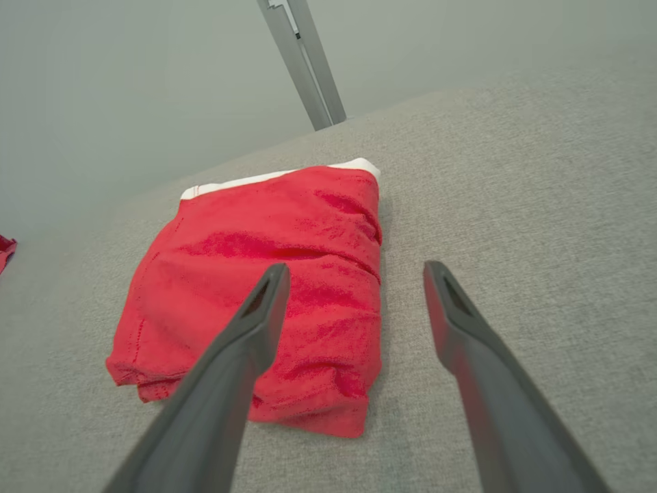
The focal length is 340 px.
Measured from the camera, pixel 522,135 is 10.3 in away.
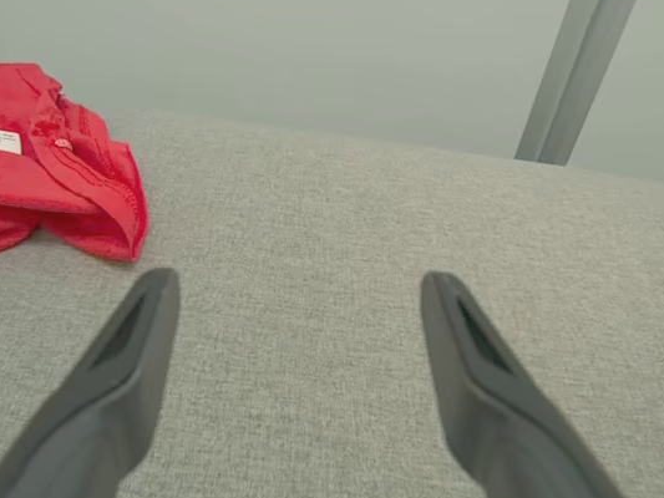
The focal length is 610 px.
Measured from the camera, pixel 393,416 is 9.3 in away.
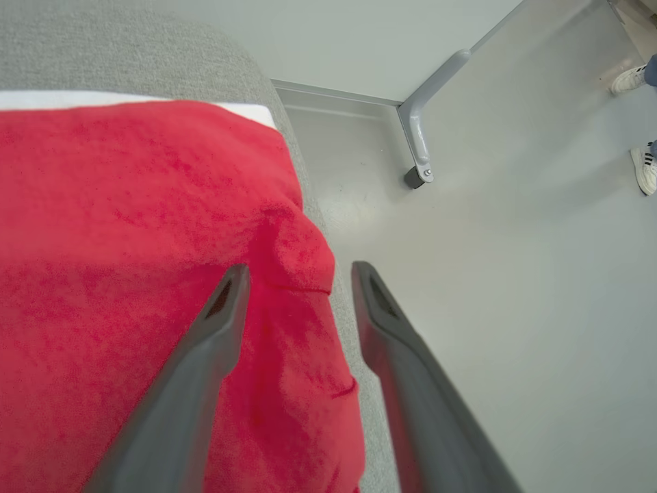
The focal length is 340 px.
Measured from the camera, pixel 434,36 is 27.5 in away.
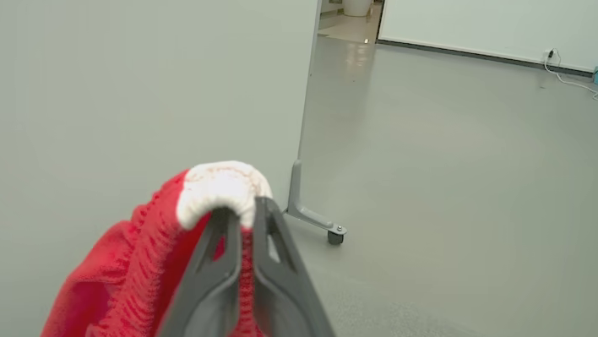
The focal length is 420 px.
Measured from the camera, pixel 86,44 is 21.5 in away.
